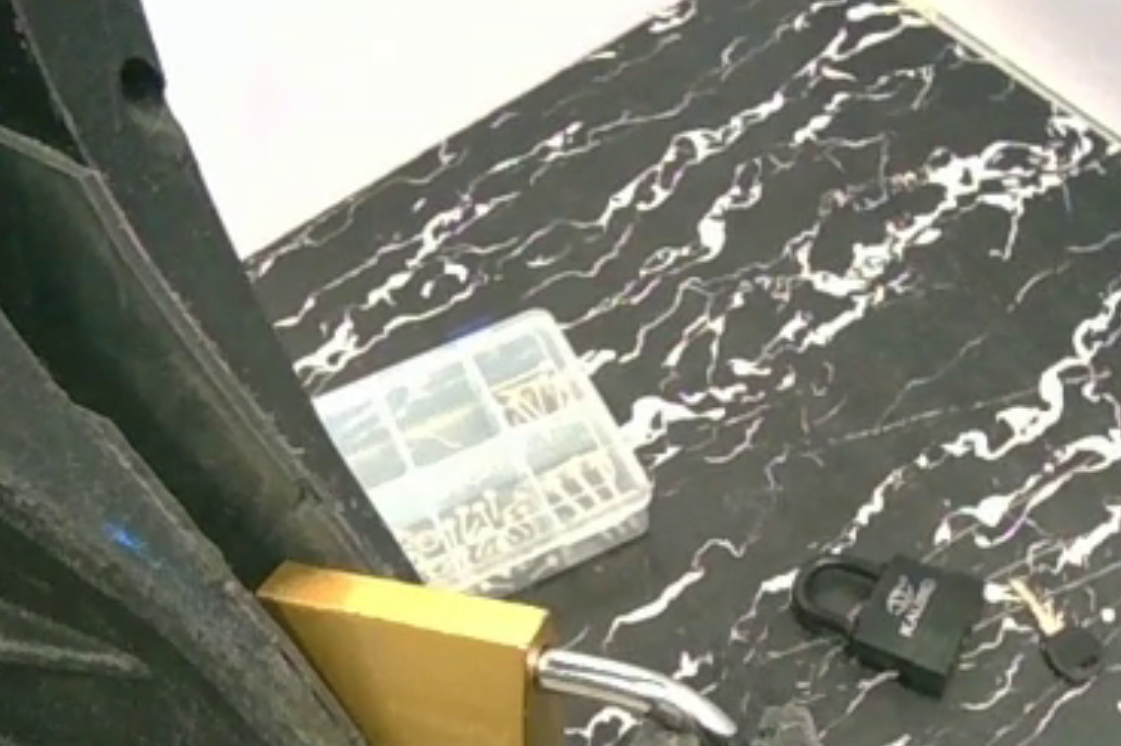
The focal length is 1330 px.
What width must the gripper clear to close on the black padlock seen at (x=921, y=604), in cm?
Around 5.3 cm across.

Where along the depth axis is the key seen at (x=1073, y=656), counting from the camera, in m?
Roughly 0.636 m.

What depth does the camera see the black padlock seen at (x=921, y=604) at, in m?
Its depth is about 0.625 m.

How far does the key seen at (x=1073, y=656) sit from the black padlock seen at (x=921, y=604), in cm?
Looks like 8.0 cm.

